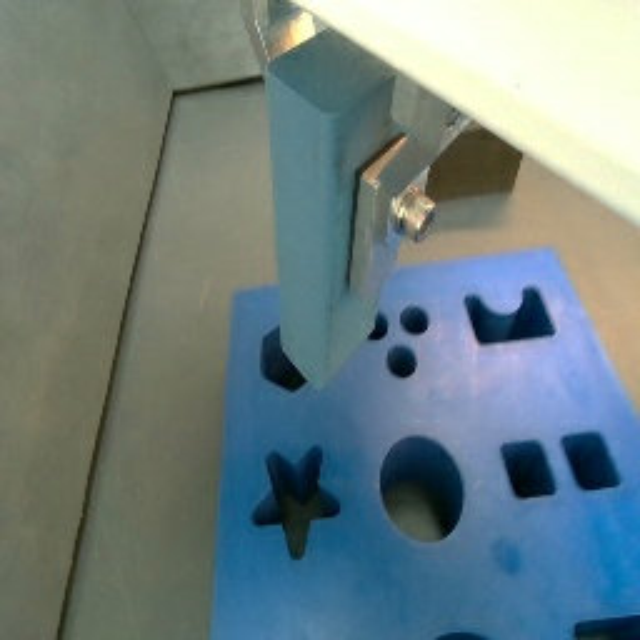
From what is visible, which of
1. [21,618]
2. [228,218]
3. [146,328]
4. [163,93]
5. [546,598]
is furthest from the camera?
[163,93]

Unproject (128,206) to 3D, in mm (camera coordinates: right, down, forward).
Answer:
(-183, -87, 387)

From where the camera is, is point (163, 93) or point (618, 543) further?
point (163, 93)

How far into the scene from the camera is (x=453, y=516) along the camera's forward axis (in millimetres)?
218

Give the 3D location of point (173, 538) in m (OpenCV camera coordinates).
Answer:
(-0.089, 0.105, 0.251)

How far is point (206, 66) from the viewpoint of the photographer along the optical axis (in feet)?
1.705

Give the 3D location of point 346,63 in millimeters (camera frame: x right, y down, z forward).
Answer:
(9, -54, 108)

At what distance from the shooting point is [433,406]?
0.224m

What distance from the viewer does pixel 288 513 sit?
0.249 m

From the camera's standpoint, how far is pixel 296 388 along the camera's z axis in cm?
29.4

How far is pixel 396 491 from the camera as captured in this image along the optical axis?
0.248 metres

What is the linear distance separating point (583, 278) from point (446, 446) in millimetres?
204

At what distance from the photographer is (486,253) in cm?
34.5

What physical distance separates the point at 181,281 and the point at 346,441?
21.4 cm

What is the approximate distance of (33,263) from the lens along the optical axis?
295 mm

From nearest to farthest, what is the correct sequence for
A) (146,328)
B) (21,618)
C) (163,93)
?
1. (21,618)
2. (146,328)
3. (163,93)

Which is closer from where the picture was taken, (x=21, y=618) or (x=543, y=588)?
(x=543, y=588)

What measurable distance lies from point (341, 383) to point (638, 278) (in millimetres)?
268

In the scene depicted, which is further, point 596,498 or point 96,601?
point 96,601

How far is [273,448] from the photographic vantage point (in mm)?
220

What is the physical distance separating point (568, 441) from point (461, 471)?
0.063 metres

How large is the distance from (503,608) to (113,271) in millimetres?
341

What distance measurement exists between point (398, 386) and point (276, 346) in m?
0.085
